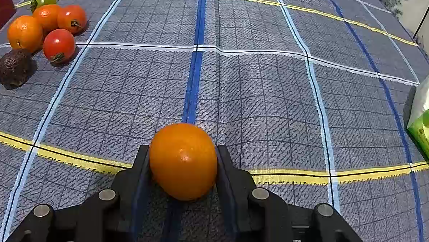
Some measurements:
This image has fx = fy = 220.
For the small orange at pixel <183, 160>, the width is 32 mm.
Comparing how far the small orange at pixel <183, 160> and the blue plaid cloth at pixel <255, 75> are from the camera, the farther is the blue plaid cloth.
